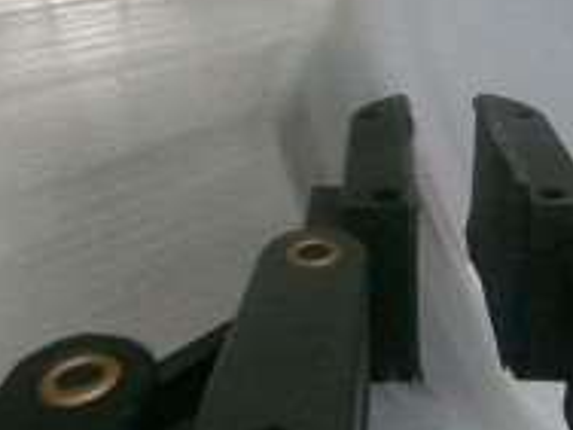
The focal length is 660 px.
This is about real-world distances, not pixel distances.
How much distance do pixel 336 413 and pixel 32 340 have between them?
0.385 feet

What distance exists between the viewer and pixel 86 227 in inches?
6.92

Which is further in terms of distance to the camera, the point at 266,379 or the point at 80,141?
the point at 80,141

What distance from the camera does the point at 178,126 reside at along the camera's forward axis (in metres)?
0.20

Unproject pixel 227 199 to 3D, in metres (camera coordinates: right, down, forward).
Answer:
(-0.015, -0.004, 0.186)

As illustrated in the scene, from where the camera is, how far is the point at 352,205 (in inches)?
3.28

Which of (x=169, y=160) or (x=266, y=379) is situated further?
(x=169, y=160)

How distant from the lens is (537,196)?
81 mm

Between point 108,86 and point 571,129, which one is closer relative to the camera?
point 571,129

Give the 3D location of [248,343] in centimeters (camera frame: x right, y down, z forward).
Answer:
(-0.3, 1.2, 6.5)

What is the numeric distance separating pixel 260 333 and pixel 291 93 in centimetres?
15.9

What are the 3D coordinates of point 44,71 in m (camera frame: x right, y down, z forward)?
(-0.071, -0.043, 0.208)

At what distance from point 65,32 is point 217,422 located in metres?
0.19

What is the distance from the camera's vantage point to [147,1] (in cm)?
23.6

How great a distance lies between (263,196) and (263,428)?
0.442ft

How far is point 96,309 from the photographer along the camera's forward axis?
0.534ft

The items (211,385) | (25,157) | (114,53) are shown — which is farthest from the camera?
(114,53)

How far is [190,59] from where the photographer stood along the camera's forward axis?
0.721 ft

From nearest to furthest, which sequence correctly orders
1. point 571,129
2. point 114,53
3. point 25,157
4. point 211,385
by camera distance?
point 211,385 → point 571,129 → point 25,157 → point 114,53

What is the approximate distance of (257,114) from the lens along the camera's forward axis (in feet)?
0.68

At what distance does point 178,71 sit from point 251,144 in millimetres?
38

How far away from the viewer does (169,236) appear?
0.18 metres

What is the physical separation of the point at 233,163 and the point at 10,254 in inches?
2.37
